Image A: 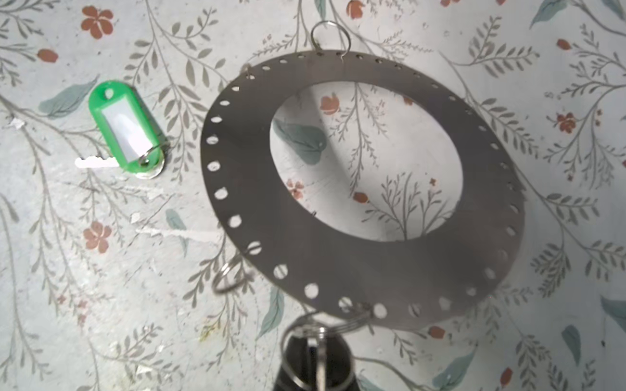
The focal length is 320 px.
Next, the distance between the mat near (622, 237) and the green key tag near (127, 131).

about 11.8 inches

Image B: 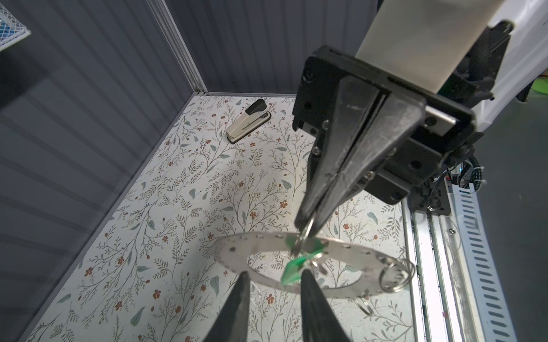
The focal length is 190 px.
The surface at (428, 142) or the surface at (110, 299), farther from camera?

the surface at (110, 299)

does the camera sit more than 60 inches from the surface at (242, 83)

no

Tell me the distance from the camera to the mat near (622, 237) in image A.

about 8.1 inches

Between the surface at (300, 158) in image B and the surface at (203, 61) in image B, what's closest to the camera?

the surface at (300, 158) in image B

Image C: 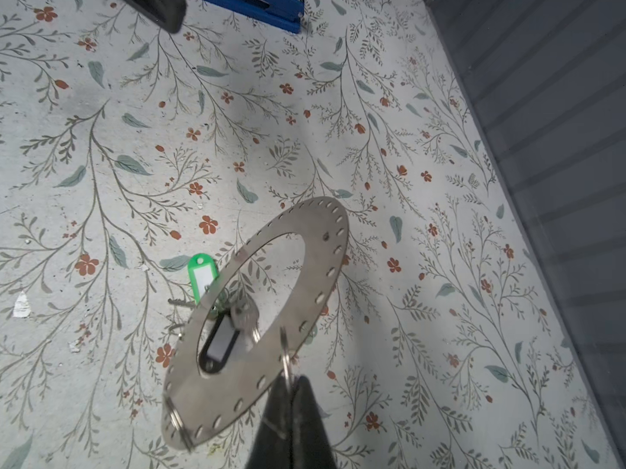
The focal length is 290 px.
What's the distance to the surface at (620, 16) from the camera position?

about 14.8 inches

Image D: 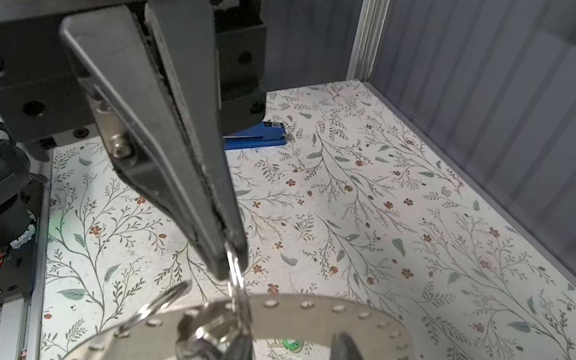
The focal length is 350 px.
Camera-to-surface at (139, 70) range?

about 4.1 inches

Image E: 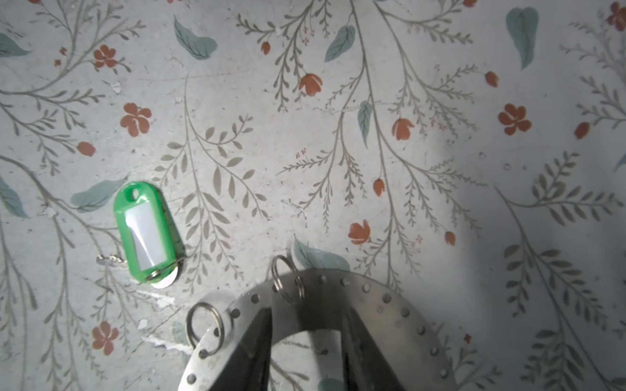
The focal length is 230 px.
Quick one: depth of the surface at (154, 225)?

about 4.5 inches

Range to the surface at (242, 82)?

about 4.8 inches

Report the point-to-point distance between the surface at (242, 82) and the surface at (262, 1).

about 1.7 inches

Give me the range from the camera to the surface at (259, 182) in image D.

about 24.5 inches

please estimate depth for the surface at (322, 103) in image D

about 32.5 inches

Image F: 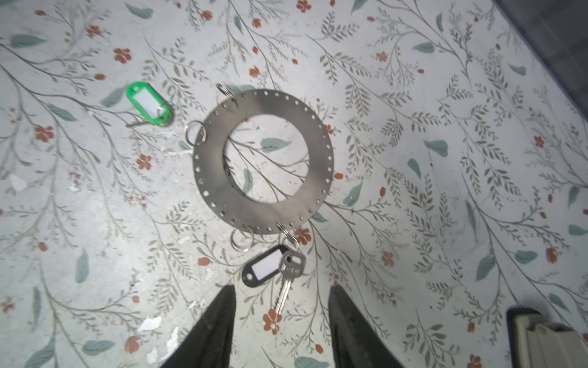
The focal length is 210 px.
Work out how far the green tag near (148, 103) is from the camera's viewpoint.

about 7.8 inches

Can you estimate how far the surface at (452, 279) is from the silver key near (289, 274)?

about 6.8 inches

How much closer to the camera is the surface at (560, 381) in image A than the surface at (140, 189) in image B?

13.7 inches

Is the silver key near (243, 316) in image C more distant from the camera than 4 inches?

yes

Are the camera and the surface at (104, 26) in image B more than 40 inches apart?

no

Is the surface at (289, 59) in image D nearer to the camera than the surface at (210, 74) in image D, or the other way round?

the surface at (210, 74) in image D

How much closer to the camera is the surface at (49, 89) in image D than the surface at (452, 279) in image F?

3.4 inches

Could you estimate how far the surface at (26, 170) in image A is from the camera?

about 6.4 inches

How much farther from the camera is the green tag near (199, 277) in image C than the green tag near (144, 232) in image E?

4.8 inches

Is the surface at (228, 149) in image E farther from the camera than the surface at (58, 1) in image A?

no

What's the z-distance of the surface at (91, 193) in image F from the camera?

about 7.2 inches

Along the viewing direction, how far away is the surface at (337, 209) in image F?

about 8.3 inches

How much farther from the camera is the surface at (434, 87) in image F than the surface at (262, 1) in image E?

4.9 inches

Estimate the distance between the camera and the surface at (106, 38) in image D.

about 4.1 inches

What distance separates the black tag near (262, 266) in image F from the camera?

about 7.5 inches

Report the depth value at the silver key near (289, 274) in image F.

about 7.6 inches

